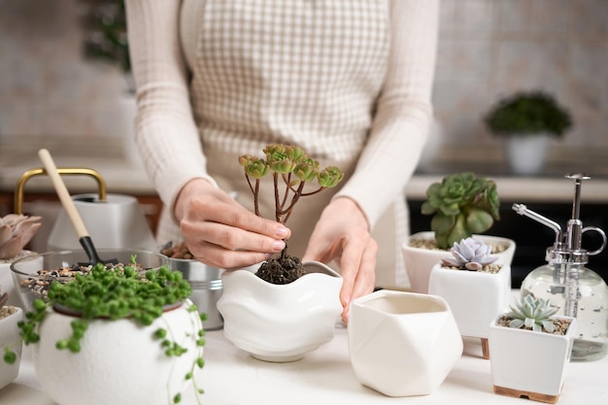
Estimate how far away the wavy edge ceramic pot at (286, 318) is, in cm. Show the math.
Edges: (217, 308), (341, 308)
True size ≈ 13.8 cm
Size in pixels = 341 - 217 = 124 px
Focal length ≈ 760 px
Depth = focal length · true size / size in pixels = 760 · 13.8 / 124 = 84.6 cm
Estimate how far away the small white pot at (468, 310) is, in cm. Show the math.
Edges: (484, 271), (484, 358)
True size ≈ 10.4 cm
Size in pixels = 358 - 271 = 87 px
Depth = focal length · true size / size in pixels = 760 · 10.4 / 87 = 90.9 cm
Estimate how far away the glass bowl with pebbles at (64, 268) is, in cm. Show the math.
Edges: (20, 302), (160, 254)
True size ≈ 18.4 cm
Size in pixels = √((160 - 20)² + (302 - 254)²) = 148 px
Depth = focal length · true size / size in pixels = 760 · 18.4 / 148 = 94.5 cm
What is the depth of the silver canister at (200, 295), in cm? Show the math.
Edges: (181, 259), (221, 329)
True size ≈ 10.4 cm
Size in pixels = √((221 - 181)² + (329 - 259)²) = 81 px
Depth = focal length · true size / size in pixels = 760 · 10.4 / 81 = 97.6 cm
